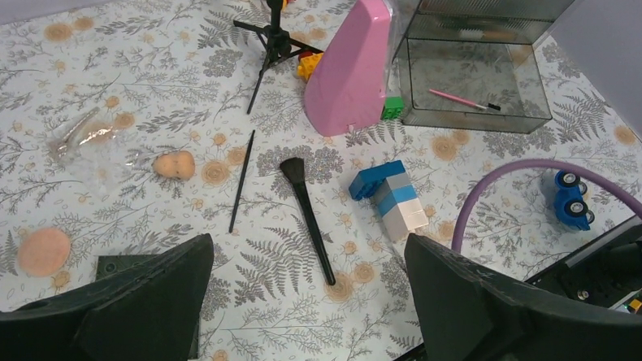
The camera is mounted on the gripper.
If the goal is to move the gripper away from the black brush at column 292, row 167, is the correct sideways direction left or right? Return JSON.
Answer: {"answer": "right"}
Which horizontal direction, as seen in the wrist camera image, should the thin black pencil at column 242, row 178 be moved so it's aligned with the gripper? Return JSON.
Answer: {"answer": "right"}
